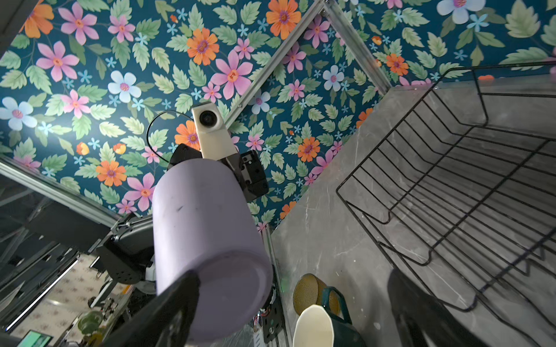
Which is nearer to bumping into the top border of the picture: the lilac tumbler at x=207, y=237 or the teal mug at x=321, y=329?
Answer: The lilac tumbler.
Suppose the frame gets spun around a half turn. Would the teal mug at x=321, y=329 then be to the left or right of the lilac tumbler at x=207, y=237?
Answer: Left.
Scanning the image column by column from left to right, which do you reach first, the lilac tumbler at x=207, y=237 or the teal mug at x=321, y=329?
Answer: The lilac tumbler.
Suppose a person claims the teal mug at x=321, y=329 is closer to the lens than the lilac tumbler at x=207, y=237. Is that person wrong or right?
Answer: Wrong.
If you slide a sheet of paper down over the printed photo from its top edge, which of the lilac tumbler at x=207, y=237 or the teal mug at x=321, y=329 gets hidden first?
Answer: The lilac tumbler.
